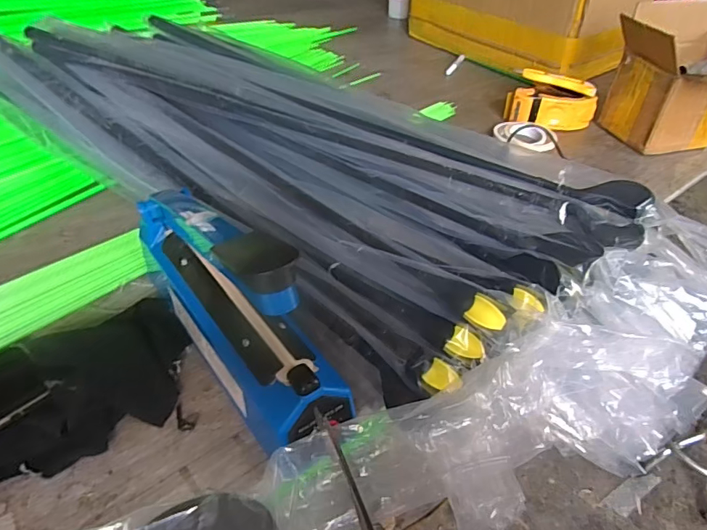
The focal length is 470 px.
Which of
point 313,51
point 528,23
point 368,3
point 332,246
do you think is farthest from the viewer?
point 368,3

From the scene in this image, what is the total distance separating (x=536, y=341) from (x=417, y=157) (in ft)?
0.916

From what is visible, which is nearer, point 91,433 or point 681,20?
point 91,433

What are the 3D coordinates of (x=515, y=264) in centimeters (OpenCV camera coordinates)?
(16.2, 0.0, 45.0)

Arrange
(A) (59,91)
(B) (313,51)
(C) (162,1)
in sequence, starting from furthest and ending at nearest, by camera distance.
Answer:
(C) (162,1) → (B) (313,51) → (A) (59,91)

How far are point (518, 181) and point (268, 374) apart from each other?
34.0cm

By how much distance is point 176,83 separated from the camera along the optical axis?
724 millimetres

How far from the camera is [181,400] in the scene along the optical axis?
0.432 m

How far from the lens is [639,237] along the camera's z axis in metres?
0.438

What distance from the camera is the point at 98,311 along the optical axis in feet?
1.734

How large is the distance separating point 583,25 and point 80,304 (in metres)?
0.952

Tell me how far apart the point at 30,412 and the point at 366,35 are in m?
1.127

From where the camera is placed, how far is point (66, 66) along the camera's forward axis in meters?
0.791

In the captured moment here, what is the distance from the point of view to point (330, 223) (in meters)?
0.502

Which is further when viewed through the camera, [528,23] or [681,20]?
[528,23]

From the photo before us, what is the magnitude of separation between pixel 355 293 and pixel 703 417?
110.9 cm

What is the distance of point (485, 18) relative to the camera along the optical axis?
40.96 inches

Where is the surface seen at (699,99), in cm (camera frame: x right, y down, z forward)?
(57.5, -27.5, 73.5)

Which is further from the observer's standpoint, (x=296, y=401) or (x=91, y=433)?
(x=91, y=433)

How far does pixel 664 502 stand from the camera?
3.314 feet

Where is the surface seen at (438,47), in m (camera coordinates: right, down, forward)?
(0.215, -0.520, 1.184)

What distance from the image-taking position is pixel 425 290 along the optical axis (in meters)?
0.428

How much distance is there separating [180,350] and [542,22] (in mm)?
914
